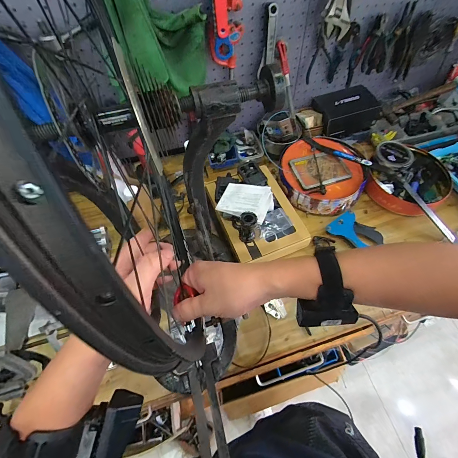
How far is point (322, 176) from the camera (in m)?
0.836
